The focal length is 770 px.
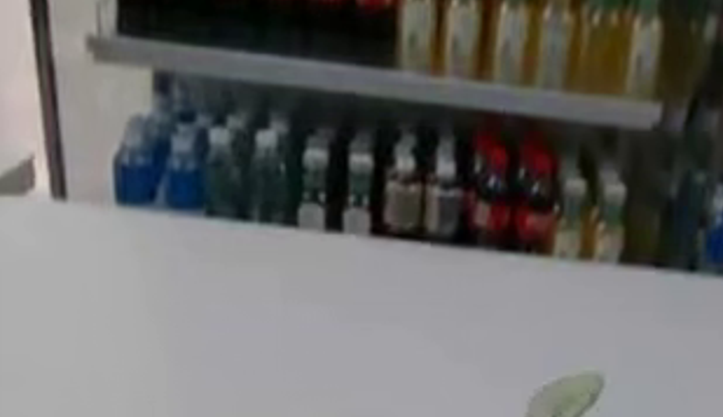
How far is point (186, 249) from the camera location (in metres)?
0.448

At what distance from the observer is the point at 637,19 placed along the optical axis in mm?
1196

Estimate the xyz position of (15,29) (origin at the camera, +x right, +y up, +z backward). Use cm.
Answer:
(-81.0, 42.2, -206.4)

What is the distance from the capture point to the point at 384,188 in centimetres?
132.6

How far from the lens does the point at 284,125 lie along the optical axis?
1384 millimetres

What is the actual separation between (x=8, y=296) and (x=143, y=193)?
99.1 centimetres

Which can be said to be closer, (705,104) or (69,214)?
(69,214)

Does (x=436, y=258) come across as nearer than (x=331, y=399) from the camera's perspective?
No

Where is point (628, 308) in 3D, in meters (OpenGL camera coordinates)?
(0.148, -0.055, -0.410)

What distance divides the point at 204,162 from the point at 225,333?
0.999 meters

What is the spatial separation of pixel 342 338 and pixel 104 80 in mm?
1328

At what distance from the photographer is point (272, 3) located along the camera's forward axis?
125.2 cm

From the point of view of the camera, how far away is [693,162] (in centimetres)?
112.3

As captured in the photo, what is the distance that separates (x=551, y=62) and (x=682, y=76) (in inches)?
8.20

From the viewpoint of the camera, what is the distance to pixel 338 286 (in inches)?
16.42

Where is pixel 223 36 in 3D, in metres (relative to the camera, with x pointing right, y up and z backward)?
(-0.204, 0.263, -1.276)

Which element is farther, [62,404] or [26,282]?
[26,282]

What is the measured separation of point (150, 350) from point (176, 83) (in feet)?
4.239

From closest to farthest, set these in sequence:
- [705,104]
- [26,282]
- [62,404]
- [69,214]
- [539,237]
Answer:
1. [62,404]
2. [26,282]
3. [69,214]
4. [705,104]
5. [539,237]

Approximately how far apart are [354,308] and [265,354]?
61mm

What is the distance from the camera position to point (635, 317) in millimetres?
399

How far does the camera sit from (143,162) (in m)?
1.349

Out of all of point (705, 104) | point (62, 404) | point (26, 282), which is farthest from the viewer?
point (705, 104)
